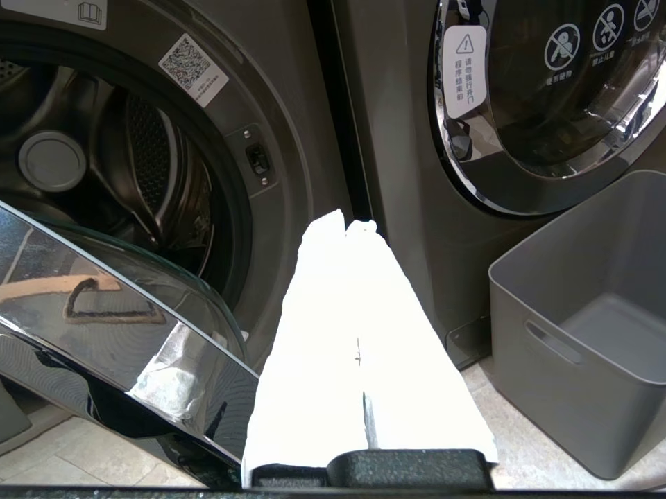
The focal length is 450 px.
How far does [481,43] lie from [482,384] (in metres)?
0.618

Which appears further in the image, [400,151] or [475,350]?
[475,350]

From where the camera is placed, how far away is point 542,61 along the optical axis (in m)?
0.560

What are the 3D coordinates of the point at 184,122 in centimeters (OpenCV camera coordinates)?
(-14.8, -12.6, 43.9)

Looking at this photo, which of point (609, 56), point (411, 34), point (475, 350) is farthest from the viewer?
point (475, 350)

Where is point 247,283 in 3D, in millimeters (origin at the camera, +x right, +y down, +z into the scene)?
(-111, 44, 572)

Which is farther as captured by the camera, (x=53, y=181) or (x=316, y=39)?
(x=53, y=181)

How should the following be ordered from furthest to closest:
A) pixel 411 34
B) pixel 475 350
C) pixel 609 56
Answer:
pixel 475 350
pixel 609 56
pixel 411 34

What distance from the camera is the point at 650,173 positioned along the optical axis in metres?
0.762

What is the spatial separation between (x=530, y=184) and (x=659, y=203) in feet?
0.952

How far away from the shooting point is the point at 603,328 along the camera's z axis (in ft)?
2.962

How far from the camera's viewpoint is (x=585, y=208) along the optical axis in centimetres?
74.3

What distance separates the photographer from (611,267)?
0.887 m

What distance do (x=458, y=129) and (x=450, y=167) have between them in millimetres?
49

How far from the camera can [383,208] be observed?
1.977ft

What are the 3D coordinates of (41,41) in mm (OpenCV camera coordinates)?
(-240, -172, 356)

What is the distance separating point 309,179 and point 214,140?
0.113 metres

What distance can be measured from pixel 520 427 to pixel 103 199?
35.07 inches

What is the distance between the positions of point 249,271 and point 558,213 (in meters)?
0.500

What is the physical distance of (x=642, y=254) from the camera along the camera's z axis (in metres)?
0.842

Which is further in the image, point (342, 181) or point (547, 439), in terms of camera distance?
point (547, 439)

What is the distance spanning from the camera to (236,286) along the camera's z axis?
56.6cm

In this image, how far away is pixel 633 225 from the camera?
32.29 inches
